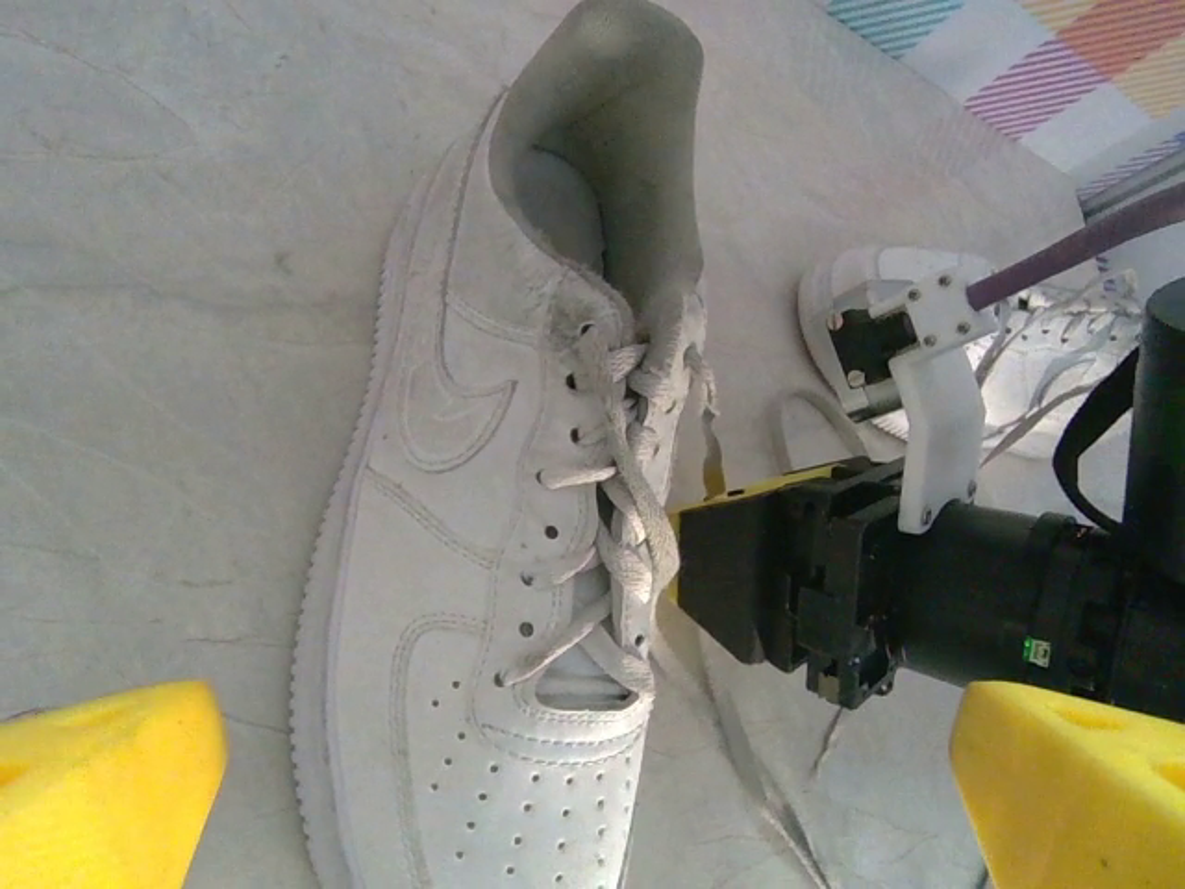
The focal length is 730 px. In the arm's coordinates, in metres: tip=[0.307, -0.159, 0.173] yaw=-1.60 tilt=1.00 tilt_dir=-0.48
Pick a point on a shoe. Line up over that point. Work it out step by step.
Shoe: pixel (482, 556)
Spot straight below the gripper: (297, 742)
Offset right in the image ~ 0.026 m
Offset up in the image ~ 0.045 m
Image right, in the arm's axes = (cos(yaw), sin(yaw)) = (cos(-1.60), sin(-1.60)) = (-0.029, -1.000)
Image up, in the arm's axes = (-sin(yaw), cos(yaw)) = (1.000, -0.029)
Move = offset right * image right + offset up * image up = 0.026 * (-0.029, -1.000) + 0.045 * (1.000, -0.029) = (0.044, -0.027) m
Target = tip + move = (0.307, -0.159) + (0.044, -0.027) = (0.351, -0.186) m
Length of the move = sqrt(0.044**2 + (-0.027)**2) = 0.052 m
Lined up before moving (within 0.02 m)? 0.052 >= 0.02, so no
